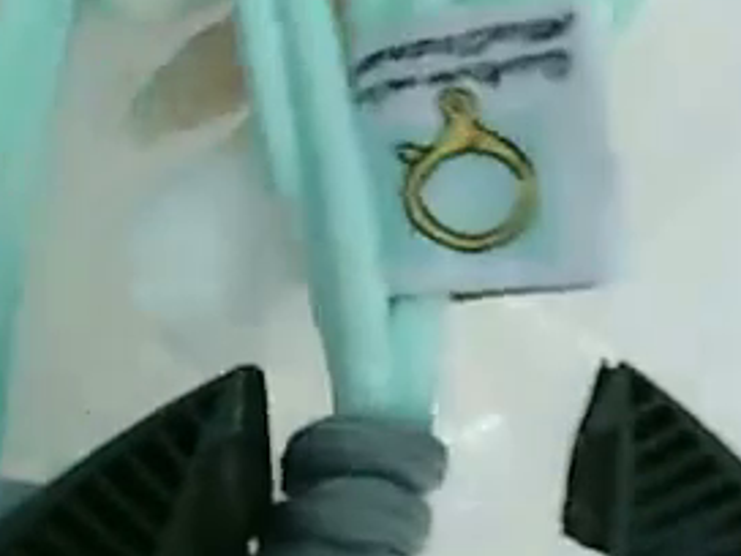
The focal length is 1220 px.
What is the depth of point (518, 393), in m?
0.229
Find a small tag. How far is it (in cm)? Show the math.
Position in the image: (480, 104)
Edge pixels: (469, 10), (502, 289)
Size in the image = √((502 − 469)² + (289 − 10)²) = 281 px
Actual size ≈ 3.0 cm
Depth = focal length × actual size / size in the image = 1220 × 3.0 / 281 = 13.0 cm
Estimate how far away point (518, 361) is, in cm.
22.7
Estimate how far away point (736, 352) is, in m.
0.223
